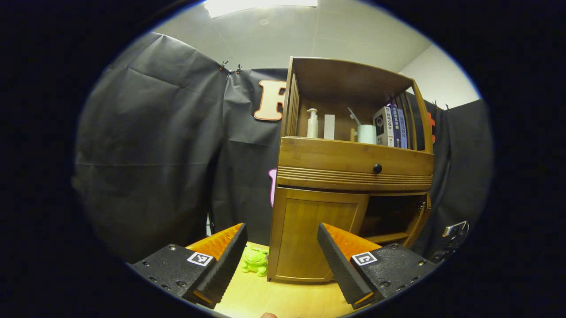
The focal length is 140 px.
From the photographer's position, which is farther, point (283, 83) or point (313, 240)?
point (283, 83)

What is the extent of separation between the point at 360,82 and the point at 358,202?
63.9 cm

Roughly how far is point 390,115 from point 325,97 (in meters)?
0.413

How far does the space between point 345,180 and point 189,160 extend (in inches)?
24.87

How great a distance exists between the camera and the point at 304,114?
79.0 cm

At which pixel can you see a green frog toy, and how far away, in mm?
[255,261], 613 mm

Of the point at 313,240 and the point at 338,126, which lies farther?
the point at 338,126

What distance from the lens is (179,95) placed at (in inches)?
18.40

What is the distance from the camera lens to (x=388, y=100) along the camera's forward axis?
0.603m

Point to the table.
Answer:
[283, 300]

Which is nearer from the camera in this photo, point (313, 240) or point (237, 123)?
point (313, 240)

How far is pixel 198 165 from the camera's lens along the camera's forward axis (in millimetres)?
590

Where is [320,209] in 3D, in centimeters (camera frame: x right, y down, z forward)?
(10.8, 15.8, 36.8)

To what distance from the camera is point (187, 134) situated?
538 mm

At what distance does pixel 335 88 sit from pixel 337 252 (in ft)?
2.710

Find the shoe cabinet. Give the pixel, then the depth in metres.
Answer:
(353, 164), 0.347 metres

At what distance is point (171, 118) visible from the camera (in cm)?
44.5

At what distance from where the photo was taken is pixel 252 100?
899 mm

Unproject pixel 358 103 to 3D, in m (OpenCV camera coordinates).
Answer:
(0.468, -0.401, 0.714)

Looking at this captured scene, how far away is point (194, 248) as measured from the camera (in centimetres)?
7.6
